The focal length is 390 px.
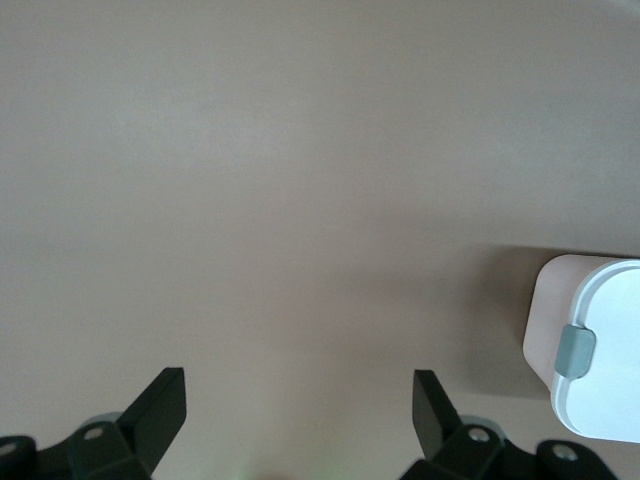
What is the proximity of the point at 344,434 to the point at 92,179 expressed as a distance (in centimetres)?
58.1

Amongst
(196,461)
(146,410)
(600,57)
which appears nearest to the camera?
(146,410)

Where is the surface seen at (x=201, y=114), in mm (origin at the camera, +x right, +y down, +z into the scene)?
(-178, -190, 564)

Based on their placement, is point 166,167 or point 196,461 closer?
point 166,167

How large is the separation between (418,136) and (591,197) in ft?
0.932

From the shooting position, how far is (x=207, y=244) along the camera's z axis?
601mm

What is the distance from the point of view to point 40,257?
60.5 centimetres

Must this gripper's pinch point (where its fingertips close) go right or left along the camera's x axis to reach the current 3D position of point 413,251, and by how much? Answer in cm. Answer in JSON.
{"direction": "right", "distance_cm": 15.1}

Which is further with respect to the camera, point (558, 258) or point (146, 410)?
point (558, 258)

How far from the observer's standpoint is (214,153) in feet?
1.887

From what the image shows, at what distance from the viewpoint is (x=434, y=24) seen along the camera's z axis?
54.1cm

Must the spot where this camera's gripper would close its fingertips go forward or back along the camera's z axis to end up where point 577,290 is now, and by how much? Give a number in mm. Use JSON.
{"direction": "forward", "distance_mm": 303}

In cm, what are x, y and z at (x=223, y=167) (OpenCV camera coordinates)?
(-14.9, -11.5, 57.9)

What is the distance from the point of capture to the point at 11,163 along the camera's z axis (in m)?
0.577

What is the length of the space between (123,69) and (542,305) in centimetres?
69.5

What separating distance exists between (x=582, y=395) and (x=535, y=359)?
9.3 cm

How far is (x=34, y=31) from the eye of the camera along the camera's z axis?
54.3 centimetres

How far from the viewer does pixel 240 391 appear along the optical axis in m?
0.649

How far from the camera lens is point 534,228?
0.596 meters

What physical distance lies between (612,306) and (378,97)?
40.3 cm

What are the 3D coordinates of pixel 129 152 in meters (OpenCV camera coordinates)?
(-0.289, -0.137, 0.575)

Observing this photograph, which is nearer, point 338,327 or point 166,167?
point 166,167

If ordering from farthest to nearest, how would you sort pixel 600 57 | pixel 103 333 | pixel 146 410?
pixel 103 333 → pixel 600 57 → pixel 146 410

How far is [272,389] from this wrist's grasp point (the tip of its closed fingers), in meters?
0.523

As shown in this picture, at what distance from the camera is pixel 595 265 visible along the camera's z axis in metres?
0.489

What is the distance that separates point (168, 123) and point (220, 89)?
0.092 meters

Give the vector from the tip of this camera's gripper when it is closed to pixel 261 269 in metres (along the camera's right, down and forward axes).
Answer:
(-0.086, -0.023, 0.445)
